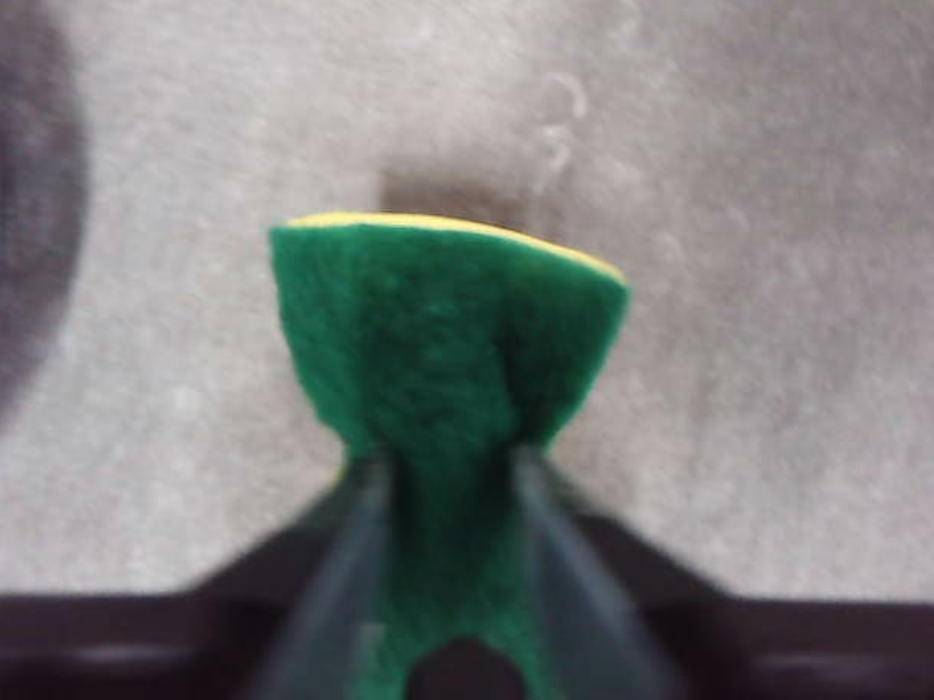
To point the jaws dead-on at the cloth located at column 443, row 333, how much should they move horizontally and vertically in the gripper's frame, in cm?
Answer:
0.2 cm left, 2.4 cm up
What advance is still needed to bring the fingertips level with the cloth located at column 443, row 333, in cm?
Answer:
0.7 cm
